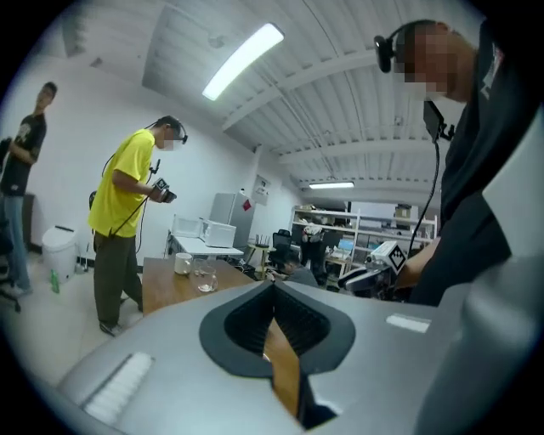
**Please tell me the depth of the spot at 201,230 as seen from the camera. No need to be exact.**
About 151cm

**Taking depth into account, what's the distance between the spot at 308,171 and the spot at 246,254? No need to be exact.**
About 279cm

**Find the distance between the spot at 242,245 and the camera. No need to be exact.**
About 209cm

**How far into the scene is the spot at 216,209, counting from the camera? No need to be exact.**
About 202cm

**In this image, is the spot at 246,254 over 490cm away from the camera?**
No

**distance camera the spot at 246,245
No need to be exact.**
About 218cm

